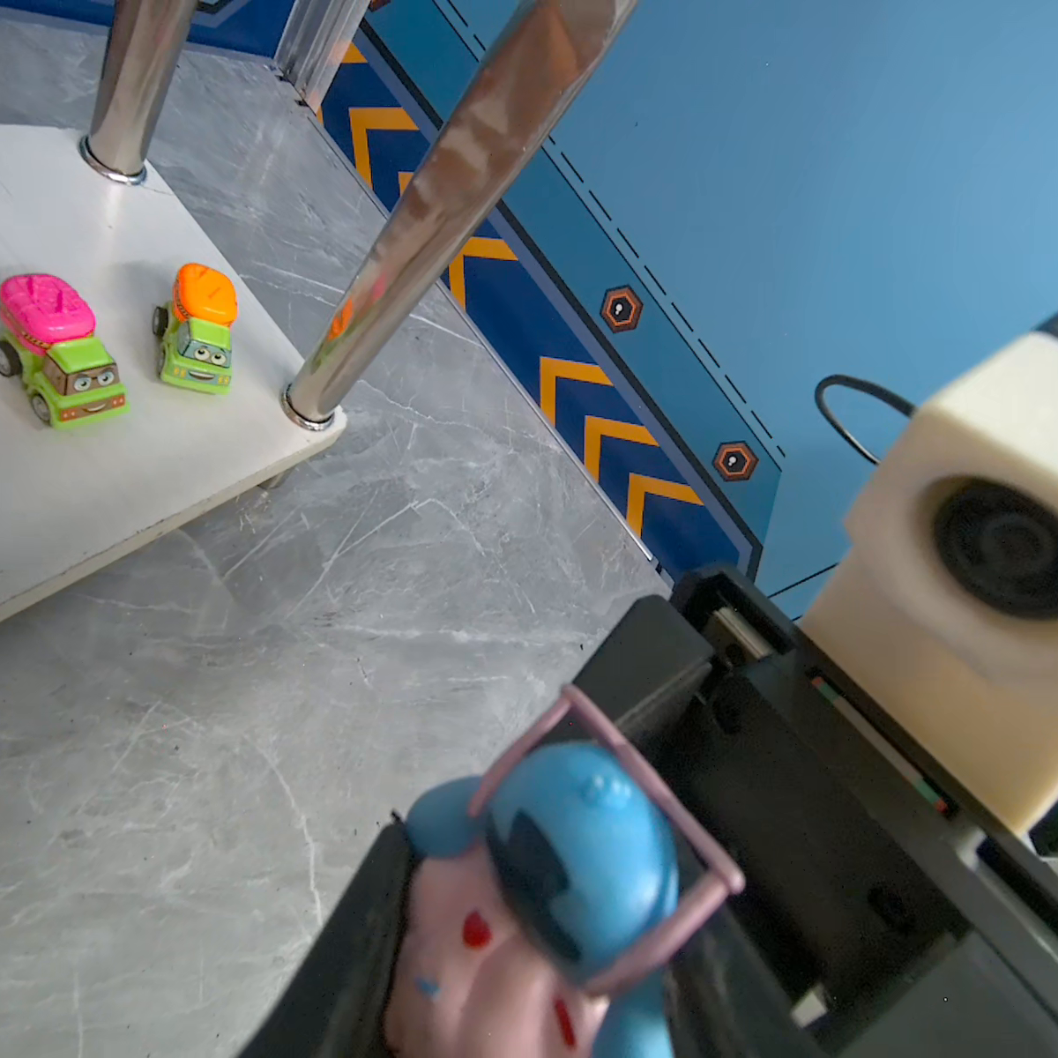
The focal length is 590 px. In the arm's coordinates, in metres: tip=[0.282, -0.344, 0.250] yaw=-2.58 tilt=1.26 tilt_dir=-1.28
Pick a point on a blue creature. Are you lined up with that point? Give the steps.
Blue creature: at (552, 875)
Spot straight below the gripper: (132, 978)
Gap right in the image ≈ -0.016 m, after correcting for the viewing angle (in raw pixels, the point is right of the landing spot)
Gap up in the image ≈ -0.007 m, after correcting for the viewing angle (in raw pixels, the point is above the landing spot)
Image right, in the arm's axes = (cos(yaw), sin(yaw)) = (cos(-2.58), sin(-2.58)) = (-0.846, -0.533)
Image up, in the arm's axes = (-sin(yaw), cos(yaw)) = (0.533, -0.846)
Move = gap right × image right + gap up × image up = -0.016 × (-0.846, -0.533) + (-0.007) × (0.533, -0.846) = (0.010, 0.014) m
New position = tip + move = (0.282, -0.344) + (0.010, 0.014) = (0.292, -0.330) m
Length of the move = √(0.010² + 0.014²) = 0.017 m
Lined up (within 0.02 m)? 0.017 < 0.02, so yes
